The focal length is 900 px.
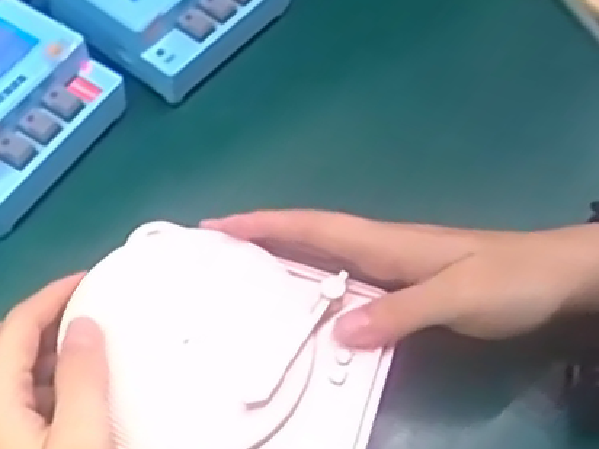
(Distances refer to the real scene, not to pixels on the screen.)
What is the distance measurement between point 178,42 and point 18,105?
0.093 meters

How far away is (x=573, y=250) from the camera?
38.1 centimetres

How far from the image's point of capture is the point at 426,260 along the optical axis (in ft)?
1.223

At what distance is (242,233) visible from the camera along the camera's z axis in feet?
1.277

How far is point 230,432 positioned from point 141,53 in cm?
21.7

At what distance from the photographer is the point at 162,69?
470 mm

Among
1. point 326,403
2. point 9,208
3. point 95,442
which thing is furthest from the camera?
point 9,208

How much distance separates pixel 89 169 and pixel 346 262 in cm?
15.9

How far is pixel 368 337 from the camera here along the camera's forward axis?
0.371 m

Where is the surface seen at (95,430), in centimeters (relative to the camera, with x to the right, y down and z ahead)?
(-7.5, 7.5, 32.8)

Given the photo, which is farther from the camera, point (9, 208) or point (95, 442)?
point (9, 208)

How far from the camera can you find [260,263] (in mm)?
392

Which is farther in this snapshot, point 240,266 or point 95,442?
point 240,266

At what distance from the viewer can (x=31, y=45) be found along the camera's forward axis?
0.449 metres

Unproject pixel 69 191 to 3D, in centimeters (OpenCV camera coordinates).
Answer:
(-11.8, -1.7, 45.8)

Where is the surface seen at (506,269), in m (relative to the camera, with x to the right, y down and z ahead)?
(0.084, 0.018, 0.366)

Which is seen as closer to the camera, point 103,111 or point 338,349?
point 338,349

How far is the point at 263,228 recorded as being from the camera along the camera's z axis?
38.3cm

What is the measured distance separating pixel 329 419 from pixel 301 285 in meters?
0.059

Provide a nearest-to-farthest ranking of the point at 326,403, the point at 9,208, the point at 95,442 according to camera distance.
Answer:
the point at 95,442 < the point at 326,403 < the point at 9,208

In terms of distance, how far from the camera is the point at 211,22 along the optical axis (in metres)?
0.482

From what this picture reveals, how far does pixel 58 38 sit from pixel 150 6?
0.053 meters

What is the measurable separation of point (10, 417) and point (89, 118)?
176 millimetres
